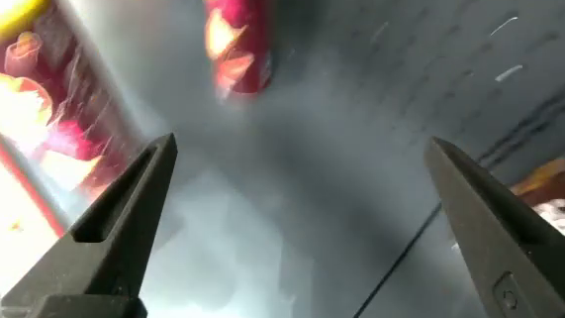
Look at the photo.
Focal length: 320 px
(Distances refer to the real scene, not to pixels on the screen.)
The Euclidean distance from pixel (515,135) to pixel (257,108) measures 24.3 centimetres.
Pixel (398,232) and pixel (393,186) are 4.6 centimetres apart.
The camera's distance to pixel (272,285) comes out to 28.4 centimetres.
